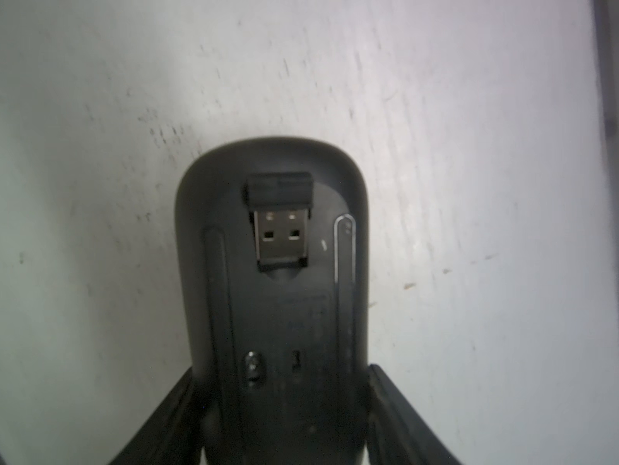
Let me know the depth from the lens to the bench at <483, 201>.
around 94 millimeters
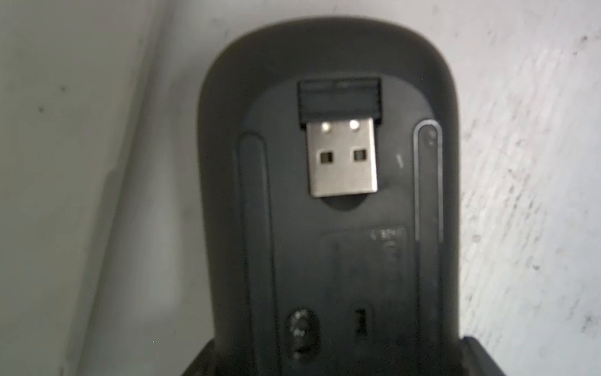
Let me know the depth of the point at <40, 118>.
around 109 millimeters
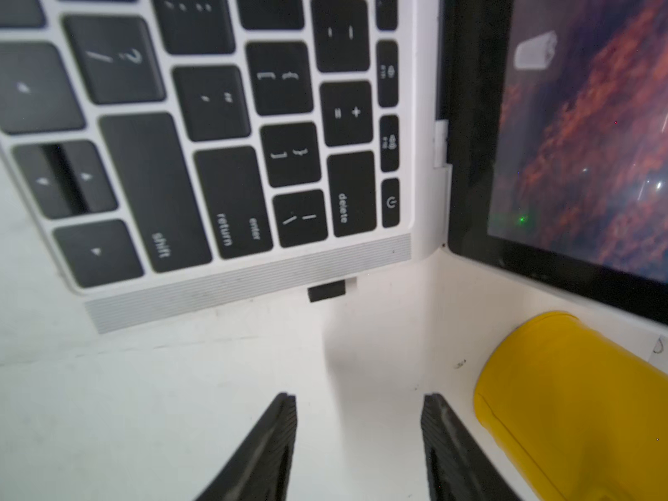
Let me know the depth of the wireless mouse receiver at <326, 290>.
around 111 millimeters
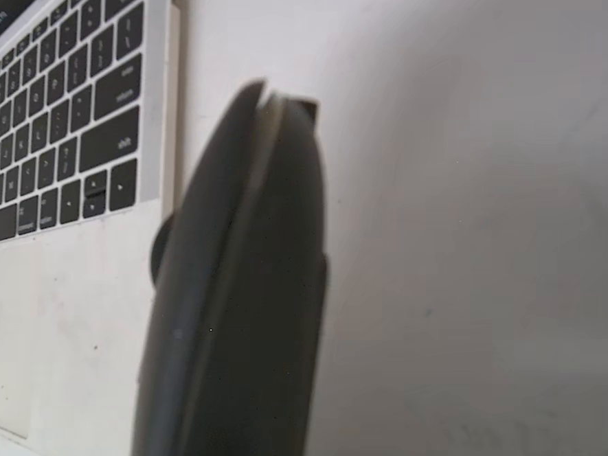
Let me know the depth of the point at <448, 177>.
around 113 millimeters
